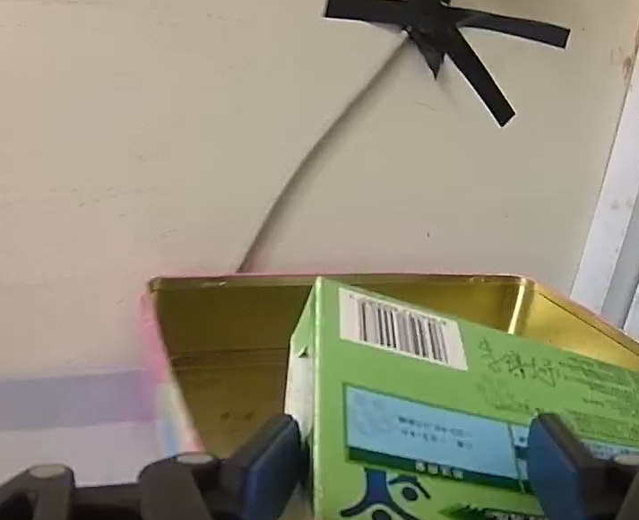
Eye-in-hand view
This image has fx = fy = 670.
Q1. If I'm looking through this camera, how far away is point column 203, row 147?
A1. about 16.5 inches

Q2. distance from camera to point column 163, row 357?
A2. about 12.3 inches

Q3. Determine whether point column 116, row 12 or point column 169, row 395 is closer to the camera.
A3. point column 169, row 395

